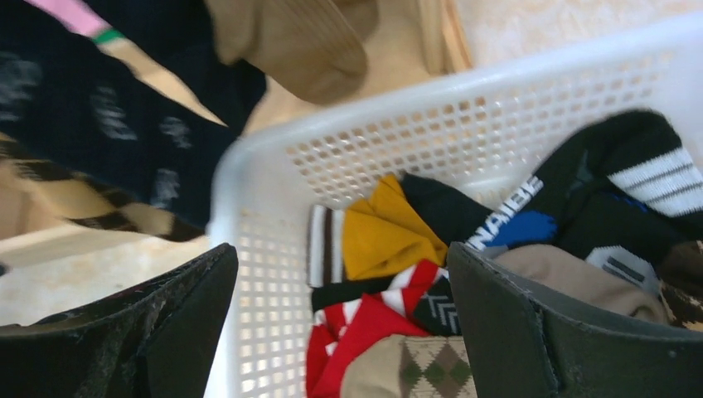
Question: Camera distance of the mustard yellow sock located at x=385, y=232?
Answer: 27.6 centimetres.

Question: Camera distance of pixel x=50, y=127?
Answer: 16.3 centimetres.

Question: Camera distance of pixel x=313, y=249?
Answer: 30.3 centimetres.

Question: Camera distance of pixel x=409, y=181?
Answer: 29.0 centimetres.

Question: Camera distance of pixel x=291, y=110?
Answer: 37.9 centimetres.

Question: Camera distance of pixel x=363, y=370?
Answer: 24.0 centimetres.

